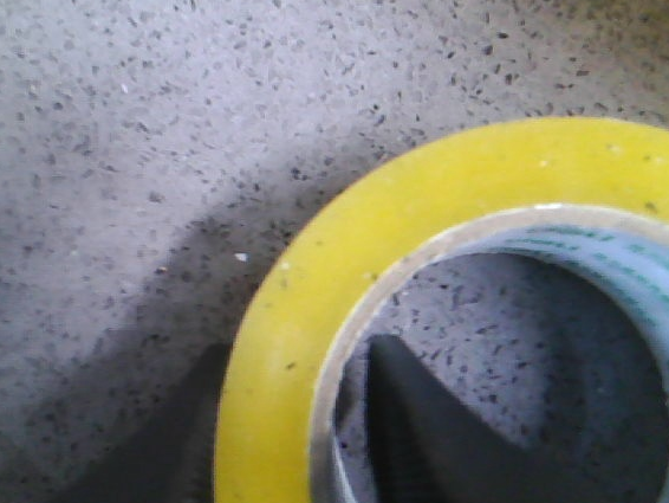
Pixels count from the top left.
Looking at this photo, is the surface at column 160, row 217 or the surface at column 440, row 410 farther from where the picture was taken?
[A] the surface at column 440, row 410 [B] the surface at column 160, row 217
[B]
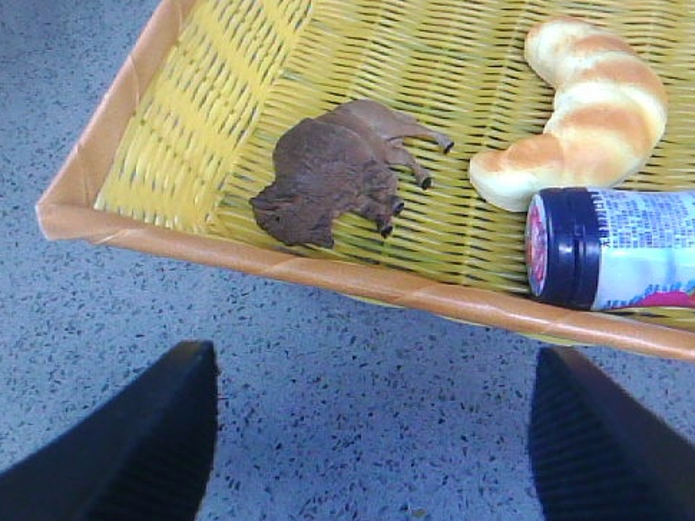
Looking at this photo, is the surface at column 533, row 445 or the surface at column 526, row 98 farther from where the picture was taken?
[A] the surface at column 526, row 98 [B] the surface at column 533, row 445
[A]
